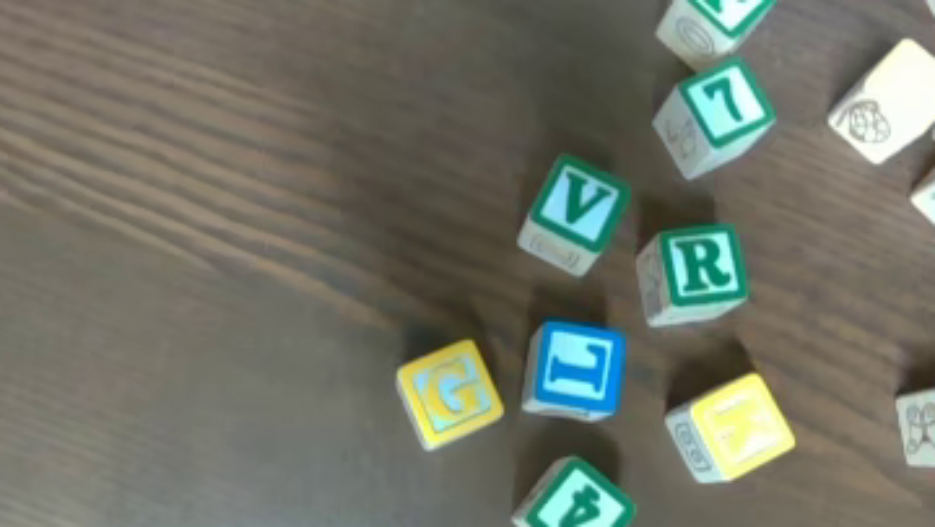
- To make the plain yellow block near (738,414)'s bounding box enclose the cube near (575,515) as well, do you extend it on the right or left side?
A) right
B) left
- B
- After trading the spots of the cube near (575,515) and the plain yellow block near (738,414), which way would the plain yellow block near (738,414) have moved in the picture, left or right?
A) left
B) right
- A
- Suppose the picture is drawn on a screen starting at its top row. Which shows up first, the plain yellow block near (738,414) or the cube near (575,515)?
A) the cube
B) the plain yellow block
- B
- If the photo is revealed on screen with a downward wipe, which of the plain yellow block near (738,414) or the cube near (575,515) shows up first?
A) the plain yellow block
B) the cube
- A
